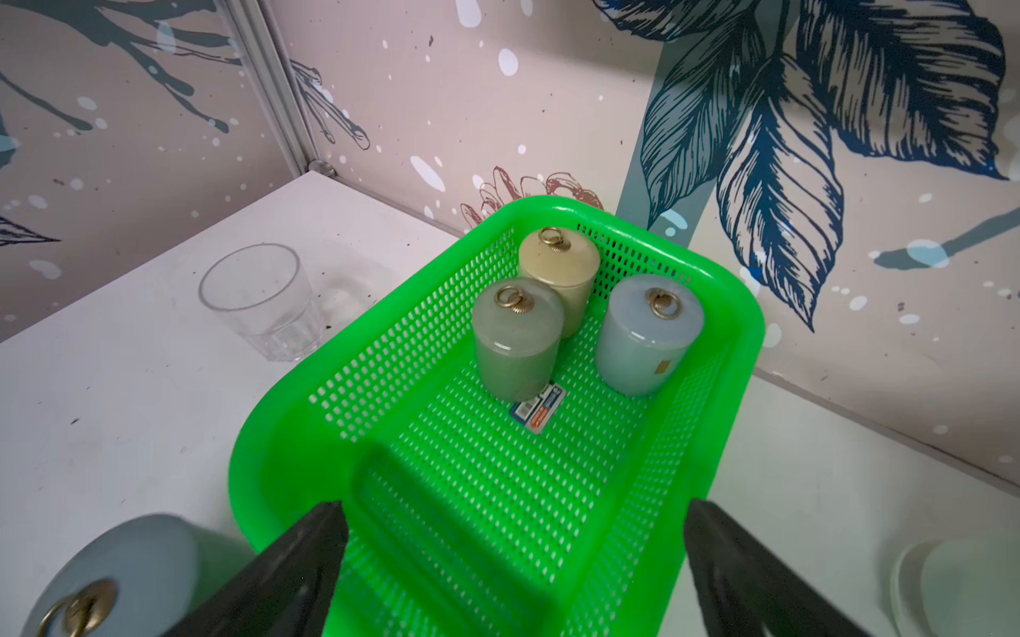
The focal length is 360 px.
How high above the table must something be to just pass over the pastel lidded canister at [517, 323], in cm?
10.3 centimetres.
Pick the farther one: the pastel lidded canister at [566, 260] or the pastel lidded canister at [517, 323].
The pastel lidded canister at [566, 260].
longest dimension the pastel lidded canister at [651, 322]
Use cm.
10.9 centimetres.
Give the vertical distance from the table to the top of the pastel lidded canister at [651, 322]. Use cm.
10.4 centimetres.
